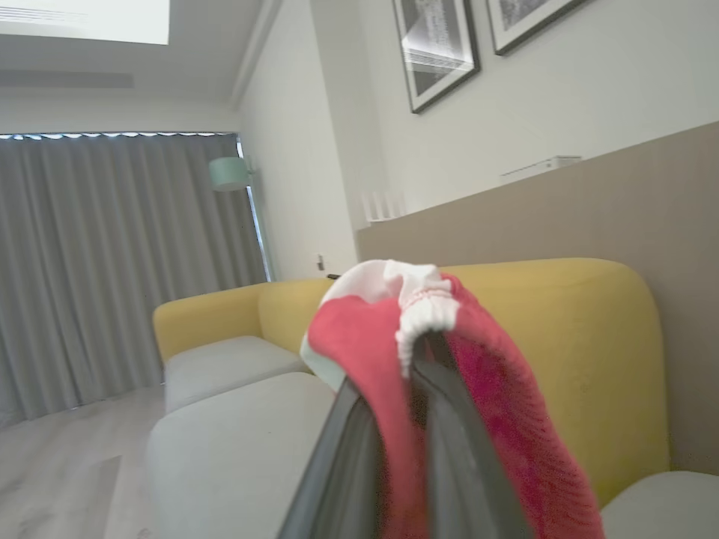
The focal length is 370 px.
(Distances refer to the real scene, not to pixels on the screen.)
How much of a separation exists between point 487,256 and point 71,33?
9.277 feet

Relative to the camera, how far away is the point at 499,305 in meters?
0.705

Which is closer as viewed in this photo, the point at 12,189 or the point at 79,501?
the point at 79,501

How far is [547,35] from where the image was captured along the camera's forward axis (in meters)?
1.082

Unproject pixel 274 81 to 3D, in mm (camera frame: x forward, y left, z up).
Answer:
(2489, 547, 1221)

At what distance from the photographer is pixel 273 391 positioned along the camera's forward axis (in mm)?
1233

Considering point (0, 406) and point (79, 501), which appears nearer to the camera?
point (79, 501)

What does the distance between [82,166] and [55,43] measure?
36.06 inches

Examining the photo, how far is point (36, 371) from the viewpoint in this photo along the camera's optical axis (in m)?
2.823

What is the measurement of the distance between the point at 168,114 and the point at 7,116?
107.5 centimetres

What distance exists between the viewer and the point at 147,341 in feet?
10.385

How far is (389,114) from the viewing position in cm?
188.1

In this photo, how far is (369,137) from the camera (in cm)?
193.9

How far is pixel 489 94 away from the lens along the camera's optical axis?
1.317 m

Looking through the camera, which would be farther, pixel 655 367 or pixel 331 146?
pixel 331 146

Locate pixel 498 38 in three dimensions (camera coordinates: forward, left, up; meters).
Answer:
(1.206, -0.466, 0.780)

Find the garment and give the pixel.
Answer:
(490, 404)

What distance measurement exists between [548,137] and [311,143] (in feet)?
4.428
